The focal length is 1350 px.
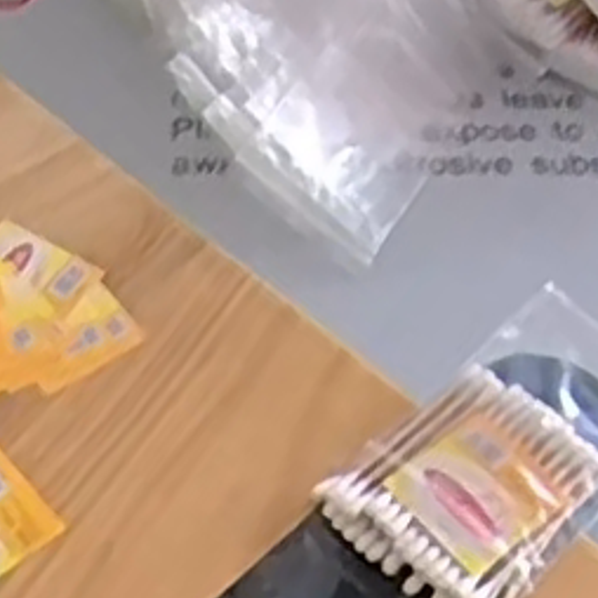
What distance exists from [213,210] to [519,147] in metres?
0.139

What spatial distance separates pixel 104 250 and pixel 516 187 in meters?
0.196

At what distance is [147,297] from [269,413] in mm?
61

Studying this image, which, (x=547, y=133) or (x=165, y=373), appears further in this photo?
(x=547, y=133)

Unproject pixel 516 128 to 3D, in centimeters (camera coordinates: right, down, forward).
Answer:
(9.3, -7.3, 59.3)

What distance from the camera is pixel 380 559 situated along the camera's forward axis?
403 mm

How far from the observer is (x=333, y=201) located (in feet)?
1.779

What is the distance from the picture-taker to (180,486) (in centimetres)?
41.0

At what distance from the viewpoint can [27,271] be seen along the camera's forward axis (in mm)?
456

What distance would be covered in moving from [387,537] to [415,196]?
0.656 feet

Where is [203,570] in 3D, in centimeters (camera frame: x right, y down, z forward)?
(-2.8, 8.0, 39.4)

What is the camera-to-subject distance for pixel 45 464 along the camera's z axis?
41.3cm

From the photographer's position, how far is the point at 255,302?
0.461 meters

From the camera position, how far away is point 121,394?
16.99 inches

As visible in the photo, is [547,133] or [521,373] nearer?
[521,373]

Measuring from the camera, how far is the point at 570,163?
1.919 feet

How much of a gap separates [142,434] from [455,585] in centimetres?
10.6

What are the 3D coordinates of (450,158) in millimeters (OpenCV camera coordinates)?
(64, -59, 582)

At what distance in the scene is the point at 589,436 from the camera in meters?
0.433

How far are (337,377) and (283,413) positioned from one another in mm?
23
